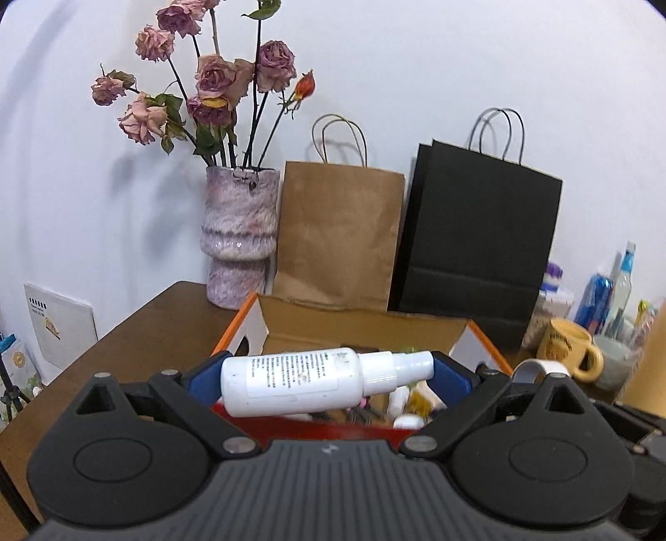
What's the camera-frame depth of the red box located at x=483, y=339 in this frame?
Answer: roughly 39.0 cm
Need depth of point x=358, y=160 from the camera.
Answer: roughly 53.6 cm
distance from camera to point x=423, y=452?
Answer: roughly 5.7 cm
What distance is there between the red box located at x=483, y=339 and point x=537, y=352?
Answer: roughly 21.2 cm
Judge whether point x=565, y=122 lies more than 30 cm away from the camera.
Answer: yes
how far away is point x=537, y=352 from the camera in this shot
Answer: roughly 48.7 cm
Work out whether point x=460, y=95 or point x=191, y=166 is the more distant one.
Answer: point x=191, y=166
